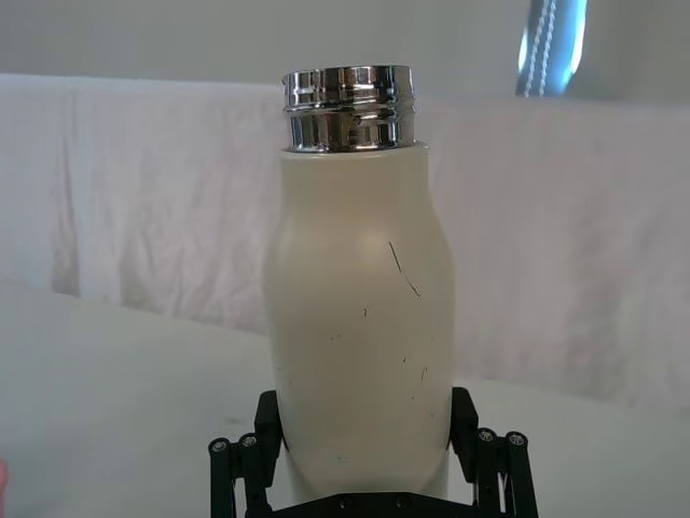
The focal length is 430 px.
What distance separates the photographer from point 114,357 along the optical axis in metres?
0.471

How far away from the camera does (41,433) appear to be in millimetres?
346

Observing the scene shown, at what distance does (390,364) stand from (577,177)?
1.393ft

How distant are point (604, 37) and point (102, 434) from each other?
31.10 inches

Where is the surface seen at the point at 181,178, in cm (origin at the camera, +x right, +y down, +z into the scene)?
(-23.3, -12.2, 59.1)

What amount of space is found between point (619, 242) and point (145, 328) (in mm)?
577

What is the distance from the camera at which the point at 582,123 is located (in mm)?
450

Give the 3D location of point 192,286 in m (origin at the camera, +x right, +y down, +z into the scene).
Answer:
(-0.232, 0.031, 0.628)

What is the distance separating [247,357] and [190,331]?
10.6cm

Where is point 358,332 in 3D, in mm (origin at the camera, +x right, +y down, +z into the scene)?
(3, 20, 128)

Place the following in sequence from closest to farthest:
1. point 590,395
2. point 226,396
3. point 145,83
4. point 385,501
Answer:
point 385,501
point 226,396
point 590,395
point 145,83

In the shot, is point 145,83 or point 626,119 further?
point 145,83

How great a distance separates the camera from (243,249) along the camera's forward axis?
23.28 inches

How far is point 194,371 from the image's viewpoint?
453mm

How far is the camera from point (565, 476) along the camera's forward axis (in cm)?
33.7

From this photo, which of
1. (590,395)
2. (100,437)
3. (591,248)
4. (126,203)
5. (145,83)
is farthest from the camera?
(126,203)

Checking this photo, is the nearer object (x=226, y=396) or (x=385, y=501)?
(x=385, y=501)

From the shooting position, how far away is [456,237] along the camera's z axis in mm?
509

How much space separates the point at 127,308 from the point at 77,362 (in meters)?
0.159

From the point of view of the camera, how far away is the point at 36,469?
308 millimetres

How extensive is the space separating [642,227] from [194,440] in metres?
0.495

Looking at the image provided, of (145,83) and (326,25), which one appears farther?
(326,25)

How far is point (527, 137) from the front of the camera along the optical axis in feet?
1.527
